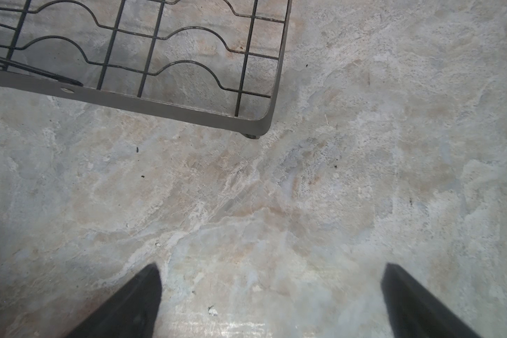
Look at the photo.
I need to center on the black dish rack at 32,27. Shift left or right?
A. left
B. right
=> A.
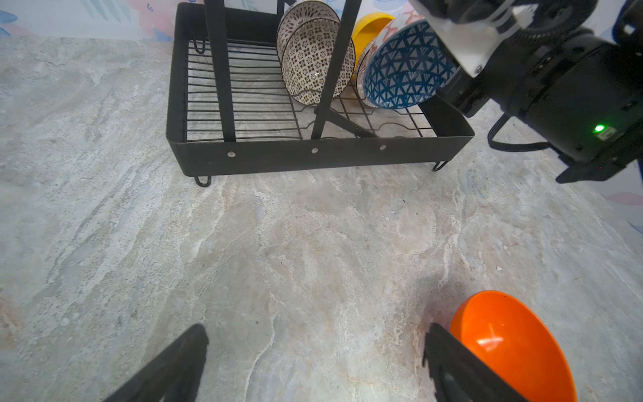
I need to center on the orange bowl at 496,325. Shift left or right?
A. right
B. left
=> A.
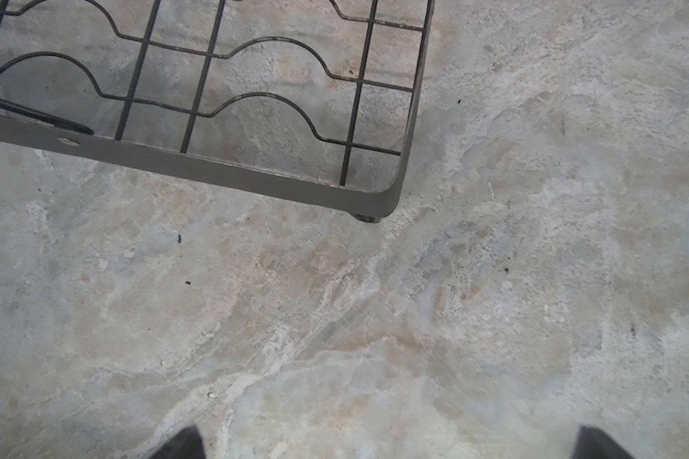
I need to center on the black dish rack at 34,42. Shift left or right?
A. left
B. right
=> A.
